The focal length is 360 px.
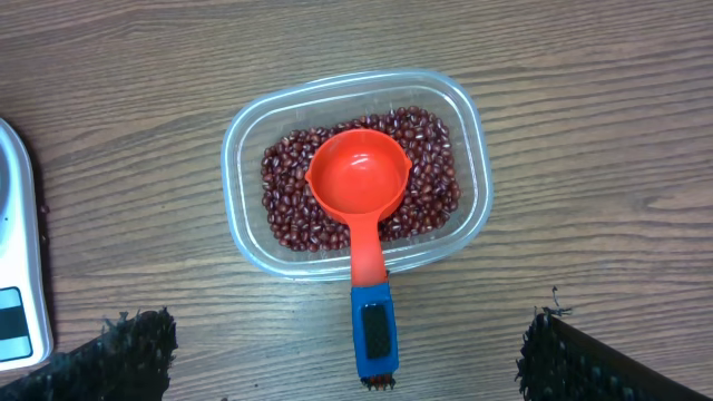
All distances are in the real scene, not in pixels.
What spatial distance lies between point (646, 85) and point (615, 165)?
0.070m

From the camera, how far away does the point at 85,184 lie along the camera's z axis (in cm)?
29.9

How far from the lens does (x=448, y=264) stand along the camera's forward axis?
0.912ft

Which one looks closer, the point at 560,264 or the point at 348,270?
the point at 348,270

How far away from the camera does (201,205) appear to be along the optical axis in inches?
11.51

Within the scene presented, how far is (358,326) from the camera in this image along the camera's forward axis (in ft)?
0.628

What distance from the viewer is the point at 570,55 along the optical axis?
28.8 centimetres

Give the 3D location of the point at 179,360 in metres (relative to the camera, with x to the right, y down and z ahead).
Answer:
(-0.137, 0.127, 0.283)

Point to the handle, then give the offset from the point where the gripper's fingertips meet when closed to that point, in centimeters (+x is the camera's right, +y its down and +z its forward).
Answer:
[373,328], offset (1.1, 3.3, 9.5)

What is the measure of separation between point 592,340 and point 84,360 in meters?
0.099

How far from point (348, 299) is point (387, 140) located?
12.5 cm

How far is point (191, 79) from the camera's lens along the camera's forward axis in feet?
0.992

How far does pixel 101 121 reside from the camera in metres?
0.303

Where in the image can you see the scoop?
(359, 183)

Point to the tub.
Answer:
(474,145)

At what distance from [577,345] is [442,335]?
21.3 cm

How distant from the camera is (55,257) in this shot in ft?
0.967

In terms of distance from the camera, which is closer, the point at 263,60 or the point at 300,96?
the point at 300,96

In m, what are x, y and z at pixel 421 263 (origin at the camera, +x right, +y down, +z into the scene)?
(0.040, 0.038, 0.215)

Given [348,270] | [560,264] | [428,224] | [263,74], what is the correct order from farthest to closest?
[263,74]
[560,264]
[428,224]
[348,270]
